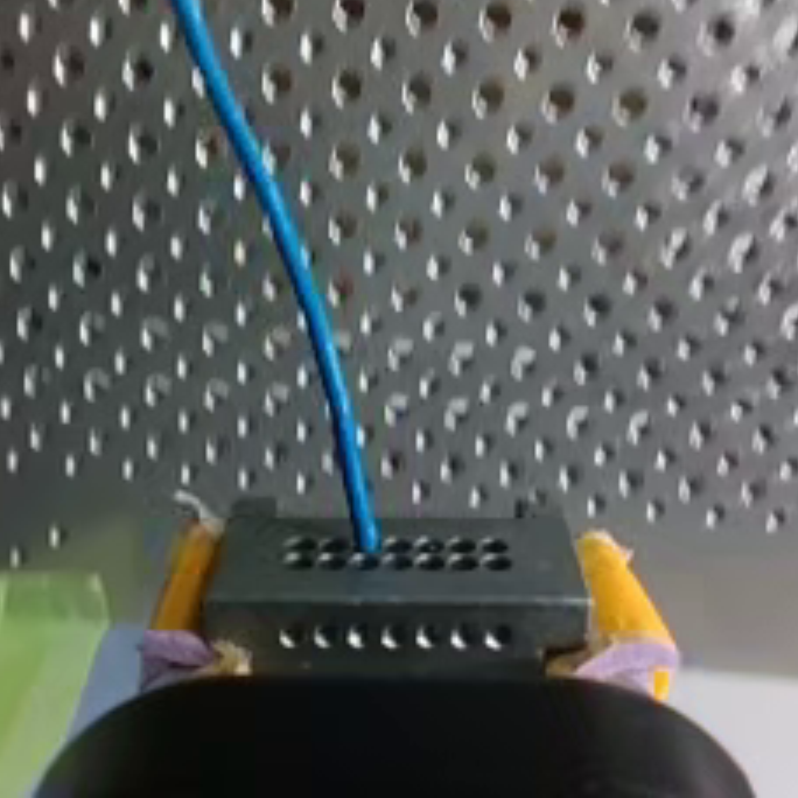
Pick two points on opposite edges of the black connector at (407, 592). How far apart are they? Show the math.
Real size ~ 4.0 cm
Opposite edges: (209, 583), (590, 602)
Apparent size = sqrt((590 - 209)**2 + (602 - 583)**2) = 381 px
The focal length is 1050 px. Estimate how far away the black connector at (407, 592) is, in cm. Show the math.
Distance from the camera = focal length * real size / apparent size = 1050 * 4.0 / 381 = 11.0 cm
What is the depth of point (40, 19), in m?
0.296
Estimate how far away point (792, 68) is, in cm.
28.9
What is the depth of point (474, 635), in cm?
11.1
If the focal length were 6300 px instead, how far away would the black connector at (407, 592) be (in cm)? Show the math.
Distance from the camera = focal length * real size / apparent size = 6300 * 4.0 / 381 = 66.1 cm
